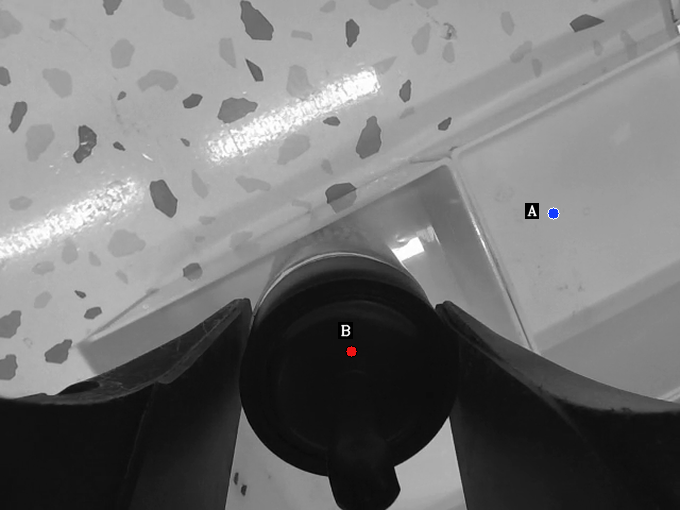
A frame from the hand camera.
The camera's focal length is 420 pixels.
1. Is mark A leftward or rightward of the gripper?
right
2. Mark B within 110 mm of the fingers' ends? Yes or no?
yes
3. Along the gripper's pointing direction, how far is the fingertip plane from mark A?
95 mm
